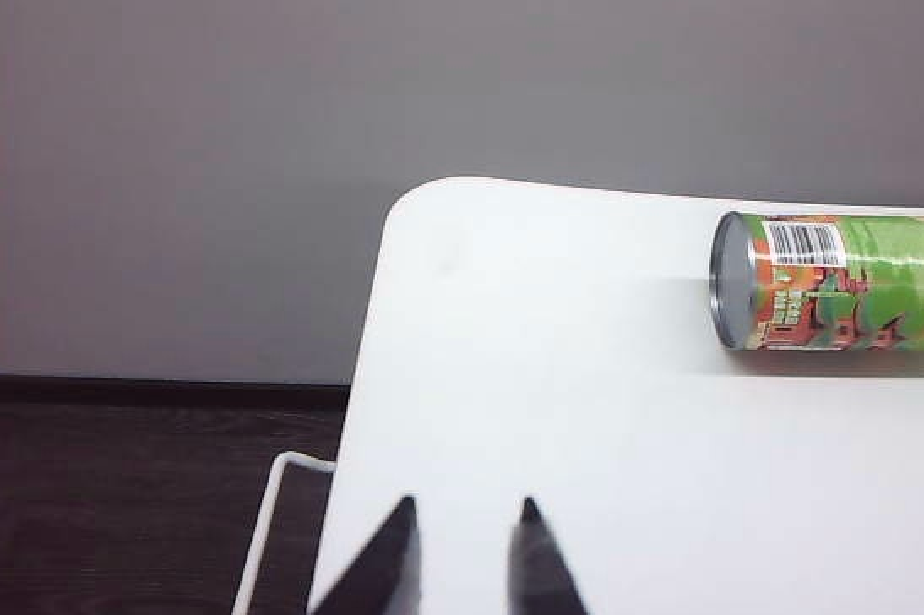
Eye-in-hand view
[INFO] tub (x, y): 899,284
